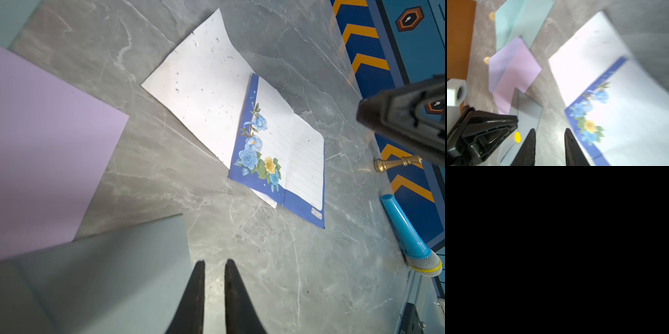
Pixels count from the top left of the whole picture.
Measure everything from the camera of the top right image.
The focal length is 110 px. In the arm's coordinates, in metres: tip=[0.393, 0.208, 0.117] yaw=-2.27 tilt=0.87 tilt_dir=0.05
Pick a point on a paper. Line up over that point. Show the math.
Paper: at (633, 112)
Spot straight below the gripper: (592, 113)
Error right in the picture ≈ 0.055 m
Error up in the picture ≈ 0.008 m
Picture right, in the arm's axes = (cos(yaw), sin(yaw)) = (cos(-2.27), sin(-2.27)) = (-0.644, -0.765)
Picture up, in the arm's axes = (-sin(yaw), cos(yaw)) = (0.765, -0.644)
Move = error right × picture right + error up × picture up = 0.055 × (-0.644, -0.765) + 0.008 × (0.765, -0.644) = (-0.029, -0.047) m
New position = tip + move = (0.393, 0.208) + (-0.029, -0.047) = (0.364, 0.161) m
Distance to move = √((-0.029)² + (-0.047)²) = 0.055 m
Lined up before moving (within 0.02 m)? 0.055 ≥ 0.02, so no
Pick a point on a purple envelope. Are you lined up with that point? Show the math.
Purple envelope: at (515, 72)
Spot straight below the gripper: (592, 113)
Error right in the picture ≈ -0.215 m
Error up in the picture ≈ 0.080 m
Picture right, in the arm's axes = (cos(yaw), sin(yaw)) = (cos(-2.27), sin(-2.27)) = (-0.644, -0.765)
Picture up, in the arm's axes = (-sin(yaw), cos(yaw)) = (0.765, -0.644)
Move = error right × picture right + error up × picture up = -0.215 × (-0.644, -0.765) + 0.080 × (0.765, -0.644) = (0.200, 0.113) m
New position = tip + move = (0.393, 0.208) + (0.200, 0.113) = (0.593, 0.321) m
Distance to move = √(0.200² + 0.113²) = 0.230 m
Lined up (within 0.02 m)? 0.230 ≥ 0.02, so no
